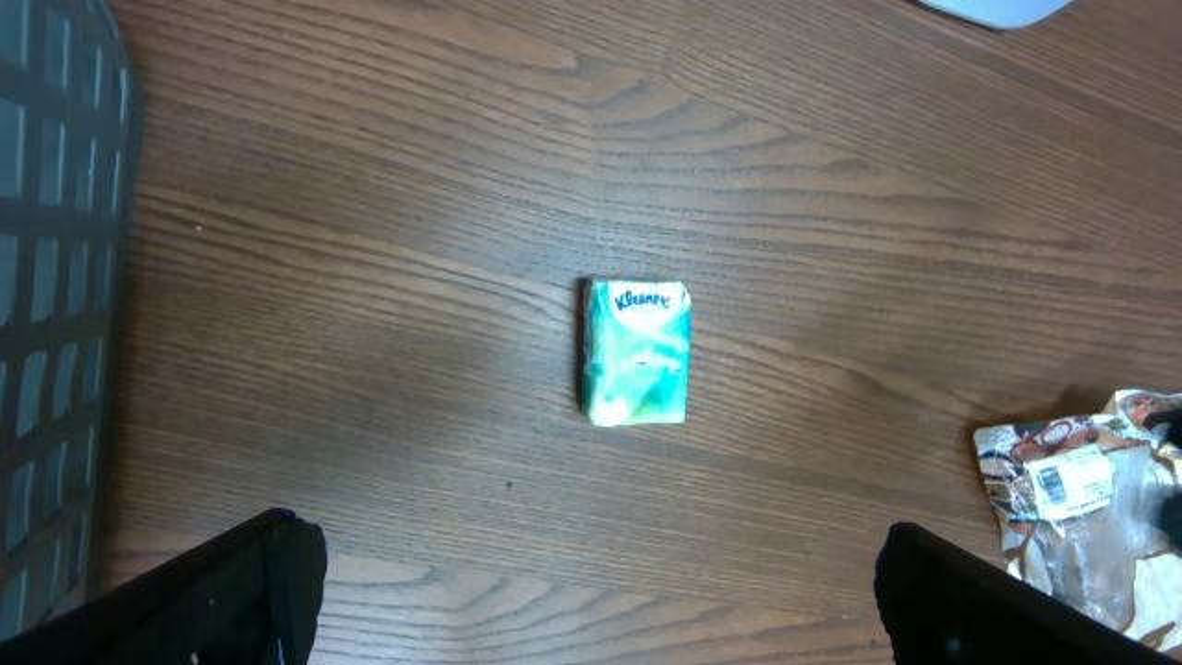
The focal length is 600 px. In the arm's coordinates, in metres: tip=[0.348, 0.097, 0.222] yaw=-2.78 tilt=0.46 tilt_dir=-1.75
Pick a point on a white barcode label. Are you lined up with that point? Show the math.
White barcode label: at (1073, 473)
Going straight down, the gripper lands at: (486, 367)
Gap right in the image ≈ 0.365 m
Gap up in the image ≈ -0.073 m
Image right, in the arm's axes = (cos(yaw), sin(yaw)) = (cos(-2.78), sin(-2.78)) = (-0.935, -0.354)
Image up, in the arm's axes = (-sin(yaw), cos(yaw)) = (0.354, -0.935)
Move = gap right × image right + gap up × image up = 0.365 × (-0.935, -0.354) + (-0.073) × (0.354, -0.935) = (-0.367, -0.061) m
Goal = tip + move = (0.348, 0.097) + (-0.367, -0.061) = (-0.019, 0.036) m
Length of the move = √((-0.367)² + (-0.061)²) = 0.372 m
Lined up (within 0.02 m)? 0.372 ≥ 0.02, so no
